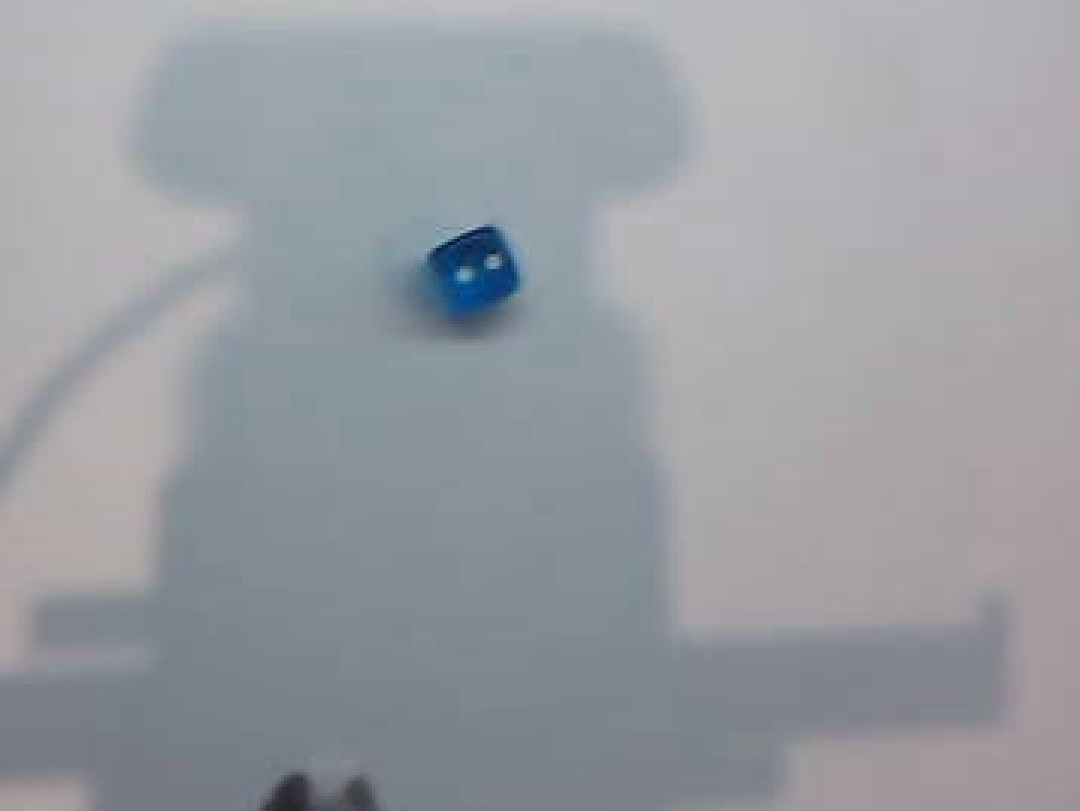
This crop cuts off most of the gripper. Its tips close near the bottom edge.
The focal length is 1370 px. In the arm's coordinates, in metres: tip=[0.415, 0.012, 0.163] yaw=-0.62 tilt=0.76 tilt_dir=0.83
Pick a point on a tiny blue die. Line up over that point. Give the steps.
Tiny blue die: at (476, 273)
Where the gripper would land: (312, 634)
Error right in the picture ≈ 0.022 m
Error up in the picture ≈ 0.055 m
Picture right, in the arm's axes = (cos(yaw), sin(yaw)) = (cos(-0.62), sin(-0.62)) = (0.814, -0.581)
Picture up, in the arm's axes = (-sin(yaw), cos(yaw)) = (0.581, 0.814)
Move = error right × picture right + error up × picture up = 0.022 × (0.814, -0.581) + 0.055 × (0.581, 0.814) = (0.050, 0.032) m
Target = tip + move = (0.415, 0.012) + (0.050, 0.032) = (0.465, 0.044) m
Distance to move = √(0.050² + 0.032²) = 0.059 m
Already lined up (within 0.02 m)? 0.059 ≥ 0.02, so no
